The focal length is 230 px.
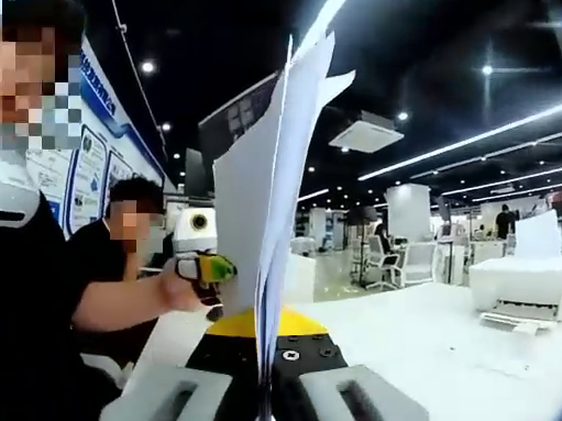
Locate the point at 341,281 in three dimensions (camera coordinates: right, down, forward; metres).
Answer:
(1.318, 1.540, 4.729)

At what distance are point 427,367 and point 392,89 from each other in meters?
3.089

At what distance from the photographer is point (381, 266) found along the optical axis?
3332 mm

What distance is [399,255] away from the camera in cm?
321.7

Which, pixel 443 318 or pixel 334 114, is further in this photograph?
pixel 334 114

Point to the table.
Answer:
(440, 358)

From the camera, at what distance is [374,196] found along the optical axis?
18.741 ft

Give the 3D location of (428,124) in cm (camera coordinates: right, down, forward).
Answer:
(245.3, -138.4, 306.7)

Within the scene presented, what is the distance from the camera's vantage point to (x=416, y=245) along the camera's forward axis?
2.459 m

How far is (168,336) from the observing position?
41.1 cm

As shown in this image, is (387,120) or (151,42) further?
(387,120)

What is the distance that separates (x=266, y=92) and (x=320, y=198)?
179.54 inches

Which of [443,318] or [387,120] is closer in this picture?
[443,318]

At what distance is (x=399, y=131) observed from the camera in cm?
328.8

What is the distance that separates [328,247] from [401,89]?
11.690 ft

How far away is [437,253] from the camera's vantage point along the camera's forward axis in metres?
2.392

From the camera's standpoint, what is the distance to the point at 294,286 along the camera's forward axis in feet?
7.077

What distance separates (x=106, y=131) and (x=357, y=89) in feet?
10.267

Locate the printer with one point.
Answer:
(521, 290)
